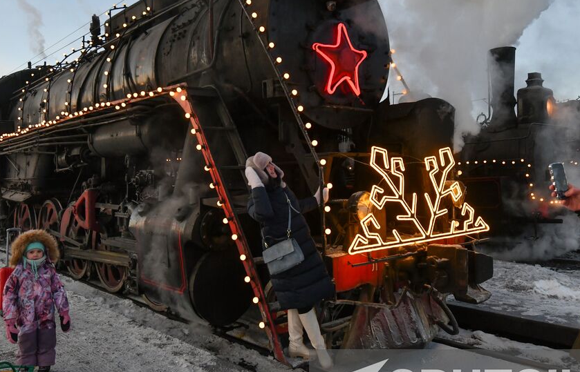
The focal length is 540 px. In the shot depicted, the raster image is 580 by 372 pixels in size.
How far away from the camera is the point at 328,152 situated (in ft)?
15.4

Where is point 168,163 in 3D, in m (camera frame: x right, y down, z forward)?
(-1.19, -0.22, 5.25)

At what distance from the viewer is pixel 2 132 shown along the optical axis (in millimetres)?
9248

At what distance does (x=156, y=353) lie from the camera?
4397 mm

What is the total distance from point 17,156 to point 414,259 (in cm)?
699

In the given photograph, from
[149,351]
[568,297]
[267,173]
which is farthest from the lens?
[568,297]

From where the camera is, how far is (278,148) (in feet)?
16.4

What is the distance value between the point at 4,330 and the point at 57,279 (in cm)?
153

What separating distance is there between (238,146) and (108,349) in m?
2.01

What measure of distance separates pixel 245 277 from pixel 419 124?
207 centimetres

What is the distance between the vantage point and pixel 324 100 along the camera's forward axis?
4.53m

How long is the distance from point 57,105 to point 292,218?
5366 mm

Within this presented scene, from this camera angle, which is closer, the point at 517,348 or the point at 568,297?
the point at 517,348

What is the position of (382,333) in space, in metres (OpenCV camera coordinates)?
(0.72, 1.14, 4.24)

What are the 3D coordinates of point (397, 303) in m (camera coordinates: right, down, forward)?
(0.80, 0.88, 4.08)

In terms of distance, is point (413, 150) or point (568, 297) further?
point (568, 297)

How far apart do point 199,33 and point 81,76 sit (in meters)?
2.98

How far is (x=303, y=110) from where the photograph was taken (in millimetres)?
4394

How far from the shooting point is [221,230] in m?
4.33

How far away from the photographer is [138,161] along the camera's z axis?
582 centimetres

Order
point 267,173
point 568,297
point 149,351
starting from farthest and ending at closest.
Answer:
point 568,297, point 149,351, point 267,173

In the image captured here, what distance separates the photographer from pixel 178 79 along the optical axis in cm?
513
